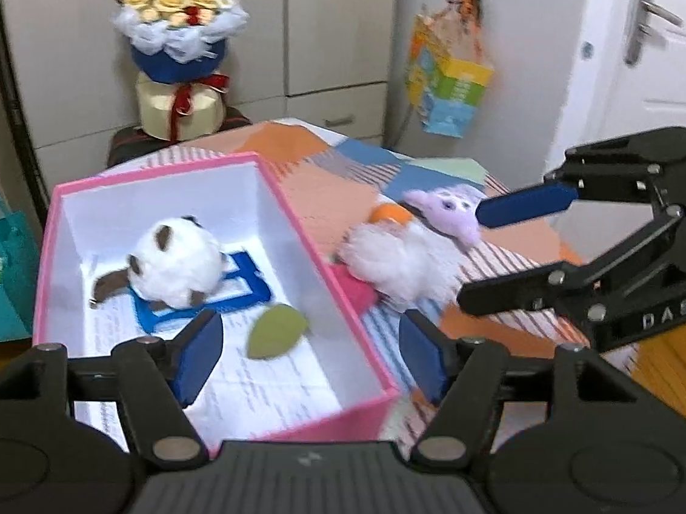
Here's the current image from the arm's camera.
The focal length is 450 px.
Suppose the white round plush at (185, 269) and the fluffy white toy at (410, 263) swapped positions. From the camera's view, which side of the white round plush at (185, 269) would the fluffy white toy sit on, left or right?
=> Left.
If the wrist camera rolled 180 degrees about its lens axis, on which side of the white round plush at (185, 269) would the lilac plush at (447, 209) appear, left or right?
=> Left.
